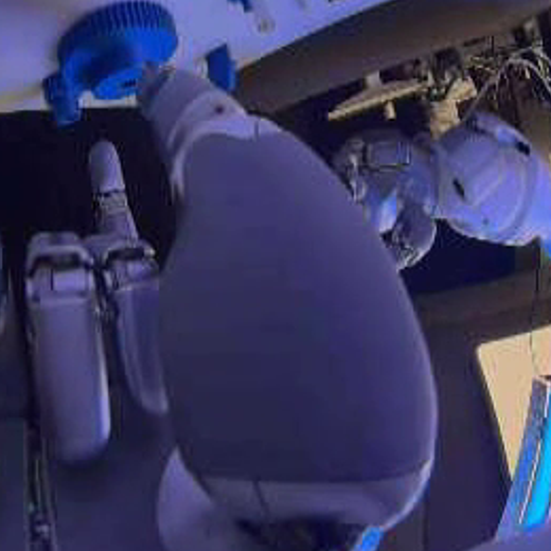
the surface at column 136, row 47 distance from lens ... 3.8 inches
the gear distance to camera ... 3.5 inches
distance the surface at column 117, row 77 to the surface at column 401, row 87 ... 62.8 inches
